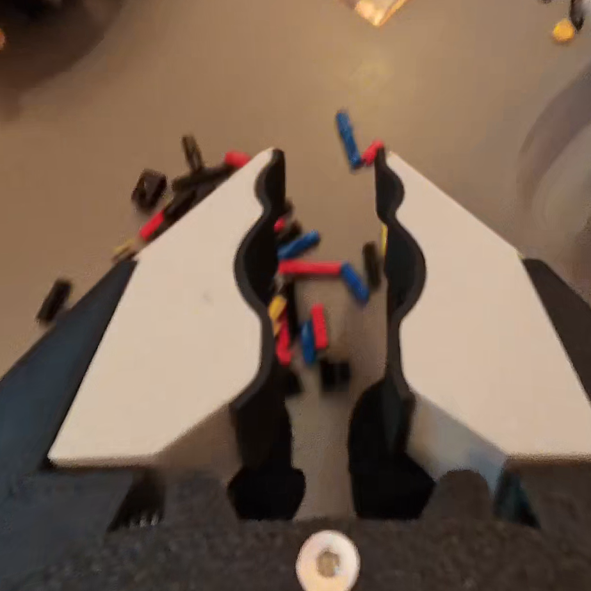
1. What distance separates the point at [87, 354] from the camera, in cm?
The point at [87, 354] sits about 8cm away.
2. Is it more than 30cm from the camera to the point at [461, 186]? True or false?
False.
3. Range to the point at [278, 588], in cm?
Somewhere near 5cm.
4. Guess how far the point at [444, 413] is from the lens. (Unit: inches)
The camera is 3in from the point at [444, 413].
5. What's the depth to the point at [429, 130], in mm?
Somewhere near 205mm.
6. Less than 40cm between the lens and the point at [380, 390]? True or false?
True.
